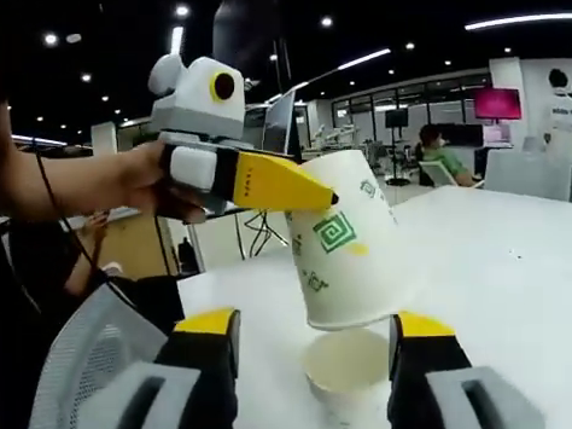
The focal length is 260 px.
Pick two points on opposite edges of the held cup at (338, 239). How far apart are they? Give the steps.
Real size ~ 5.6 cm
Endpoints: (292, 248), (395, 230)
Size in pixels = sqrt((395 - 292)**2 + (248 - 230)**2) = 105 px
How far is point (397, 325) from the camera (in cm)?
9.2
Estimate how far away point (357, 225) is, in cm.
12.2
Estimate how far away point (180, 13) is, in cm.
213.1
